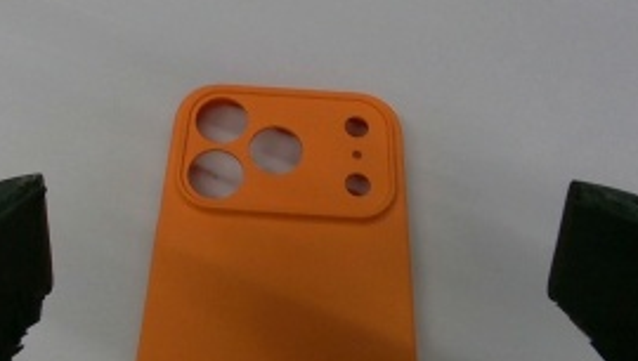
1. which is deeper pixel (580, 22) or pixel (83, 333)
A: pixel (83, 333)
B: pixel (580, 22)
B
2. I want to know how far the orange case at (284, 284) is from the camera.
A: 31.7cm
B: 15.4cm
B
3. Work out how far pixel (346, 128) is from the orange case at (284, 284).
A: 10.0cm
B: 5.6cm
B
4. Estimate how far from the lens pixel (239, 90) is.
A: 33.0cm
B: 17.3cm
B
5. Distance between pixel (60, 182) and pixel (237, 265) please
A: 6.7cm
B: 9.5cm
C: 18.7cm
D: 13.3cm
A
6. Tell me the distance between pixel (580, 22) and pixel (178, 237).
A: 17.4cm
B: 9.5cm
C: 5.3cm
D: 31.5cm
A
